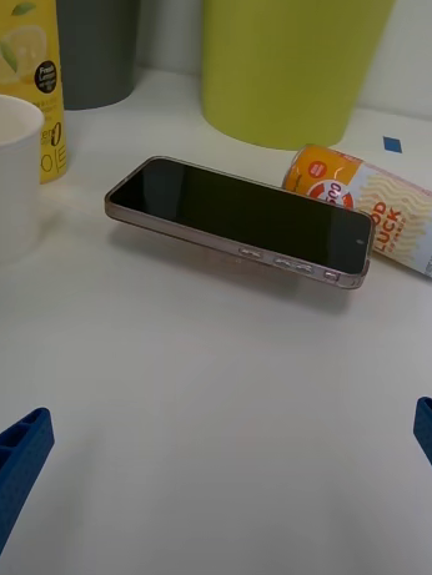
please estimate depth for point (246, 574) I'd say 0.184 m.
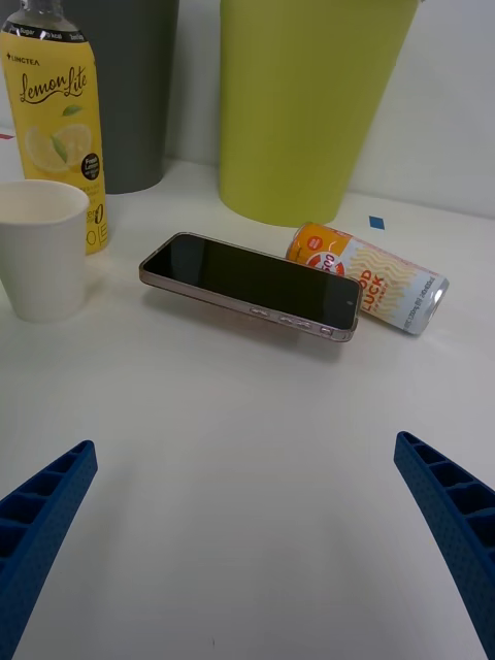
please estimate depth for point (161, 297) I'd say 0.337 m.
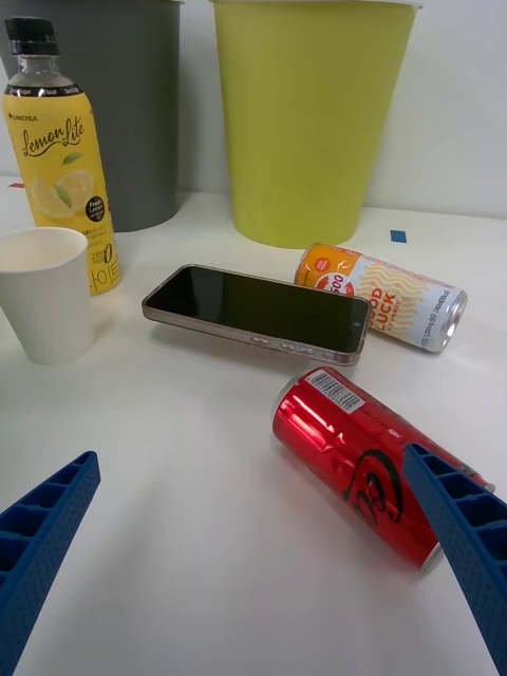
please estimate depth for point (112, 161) I'd say 0.450 m.
